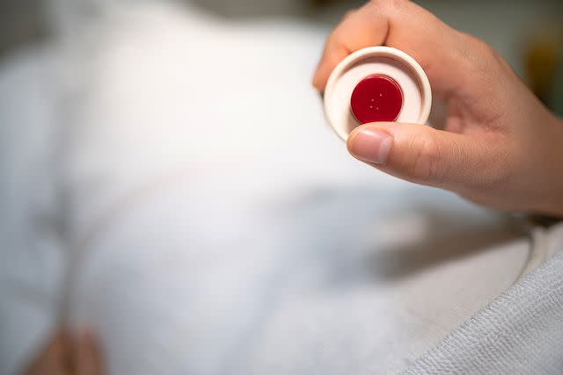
How far back from the lens is the white plastic housing?
a) 9.9 inches b) 4.2 inches c) 6.4 inches
a
What's the actual width across the red button at pixel (376, 99)?
a) 0.8 inches b) 1.7 inches c) 3.5 inches d) 0.4 inches
a
What's the 3D distance the red button at pixel (376, 99) to the white plastic housing at pixel (370, 68)? Measure in inches.
0.5 inches
Quick check: width of the white plastic housing?
a) 1.6 inches b) 1.0 inches
a
